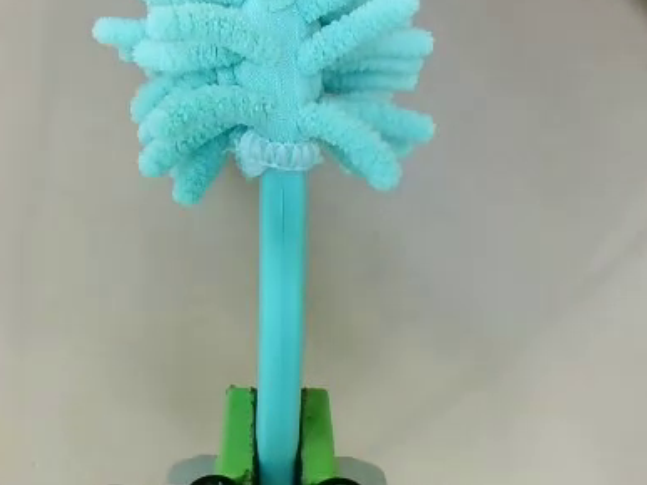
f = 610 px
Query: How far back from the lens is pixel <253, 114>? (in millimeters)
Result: 108 millimeters.
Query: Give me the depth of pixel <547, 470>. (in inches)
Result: 11.8 inches.
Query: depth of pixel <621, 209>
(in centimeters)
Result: 27.8 centimeters.
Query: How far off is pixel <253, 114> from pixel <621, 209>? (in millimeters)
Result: 236 millimeters.
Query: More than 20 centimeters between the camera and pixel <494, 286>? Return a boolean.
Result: True
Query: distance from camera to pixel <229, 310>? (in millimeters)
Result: 267 millimeters.
